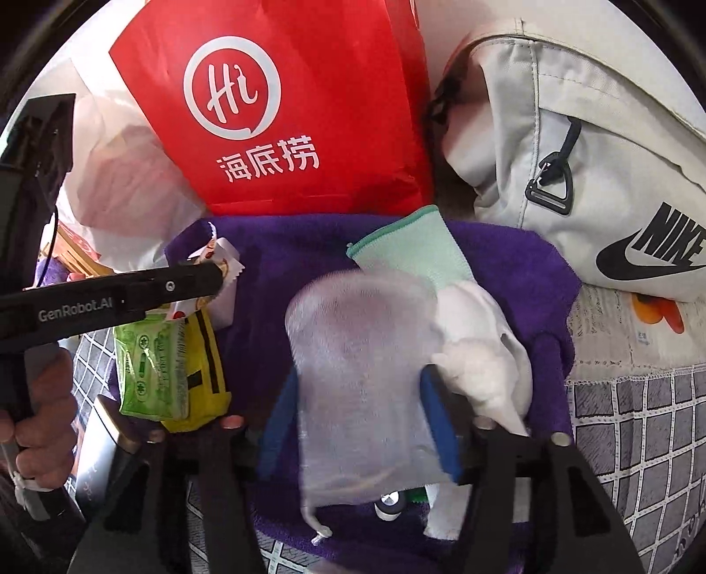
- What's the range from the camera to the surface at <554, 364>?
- The depth is 112mm.
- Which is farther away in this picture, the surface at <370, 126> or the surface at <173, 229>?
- The surface at <173, 229>, by depth.
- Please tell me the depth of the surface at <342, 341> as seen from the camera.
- The camera is 126mm from the surface at <342, 341>.
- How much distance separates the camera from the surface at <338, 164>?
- I'd estimate 168mm.
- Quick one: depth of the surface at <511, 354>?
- Somewhere near 117mm.
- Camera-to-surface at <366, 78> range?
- Maybe 113mm.
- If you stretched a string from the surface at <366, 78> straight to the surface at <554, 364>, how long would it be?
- That's roughly 184mm.
